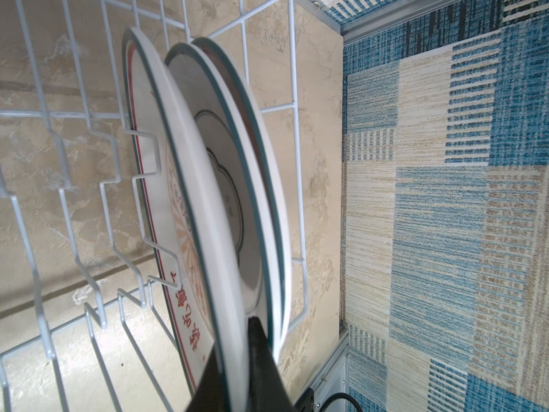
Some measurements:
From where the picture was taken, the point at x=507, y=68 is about 43.8 cm away.
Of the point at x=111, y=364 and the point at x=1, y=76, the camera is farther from the point at x=111, y=364.
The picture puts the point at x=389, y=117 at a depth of 55.3 cm.
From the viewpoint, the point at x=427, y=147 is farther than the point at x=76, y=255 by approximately 34.6 cm.
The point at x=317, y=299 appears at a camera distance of 53.7 cm.
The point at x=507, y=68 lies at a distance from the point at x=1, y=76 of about 66.3 cm.
